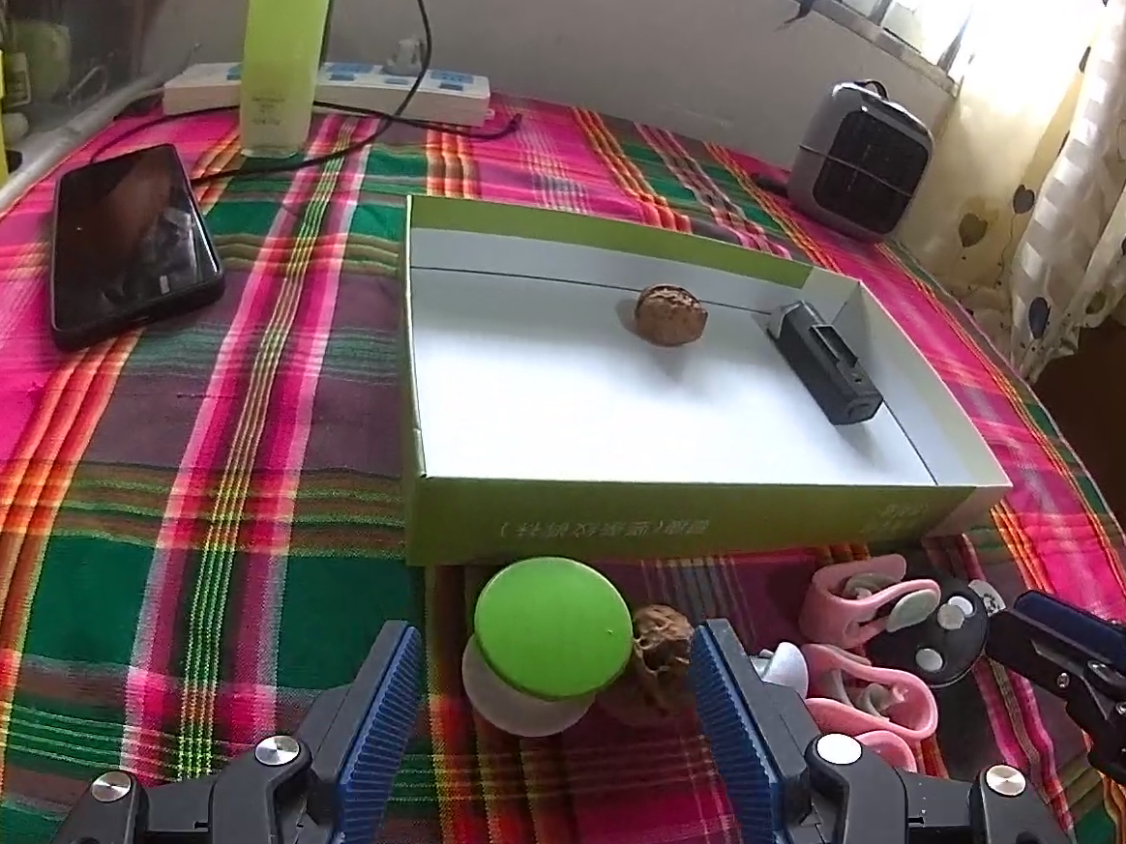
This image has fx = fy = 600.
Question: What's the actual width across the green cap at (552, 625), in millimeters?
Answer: 33 millimeters.

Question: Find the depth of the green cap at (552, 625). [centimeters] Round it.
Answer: 12 centimeters.

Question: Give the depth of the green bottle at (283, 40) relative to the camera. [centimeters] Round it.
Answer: 23 centimeters.

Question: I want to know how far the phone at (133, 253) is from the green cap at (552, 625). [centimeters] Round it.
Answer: 22 centimeters.

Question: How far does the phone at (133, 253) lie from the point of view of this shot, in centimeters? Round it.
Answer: 19 centimeters.

